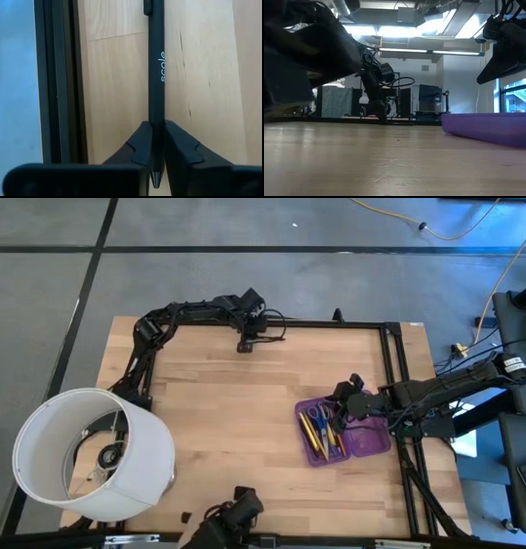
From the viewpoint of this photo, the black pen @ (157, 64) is 9.2 cm away.
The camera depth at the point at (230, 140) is 8.5 cm.
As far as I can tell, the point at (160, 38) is 9.2 cm from the camera.
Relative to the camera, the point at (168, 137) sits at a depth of 8.0 cm.
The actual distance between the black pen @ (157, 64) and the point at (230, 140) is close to 5.2 cm.
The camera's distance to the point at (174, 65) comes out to 9.1 cm.
